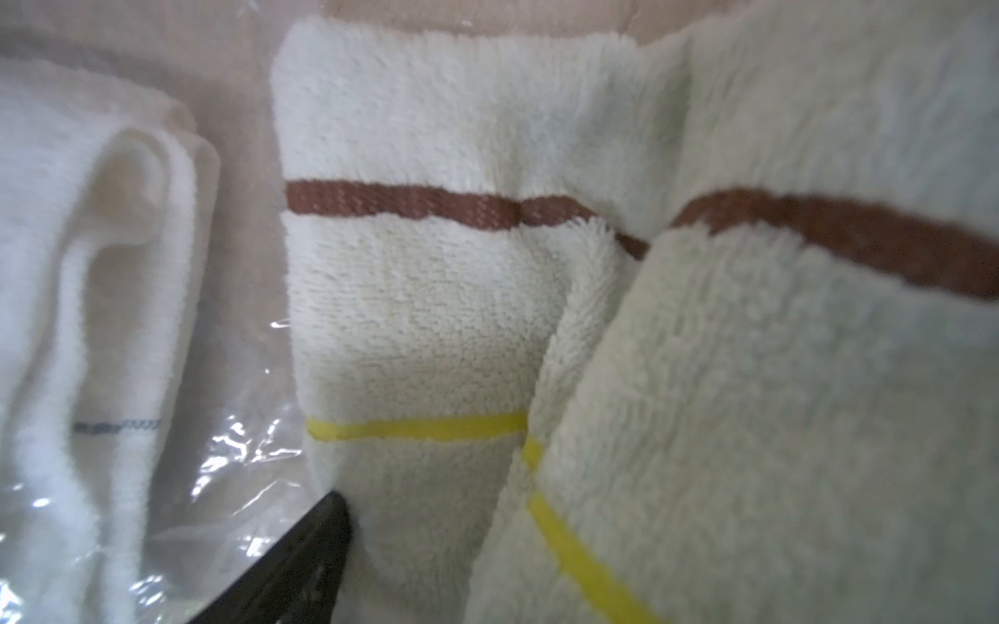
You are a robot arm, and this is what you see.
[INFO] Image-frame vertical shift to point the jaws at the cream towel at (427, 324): up
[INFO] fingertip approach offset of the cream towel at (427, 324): 0.7 cm
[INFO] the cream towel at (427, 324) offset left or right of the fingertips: 1.6 cm left
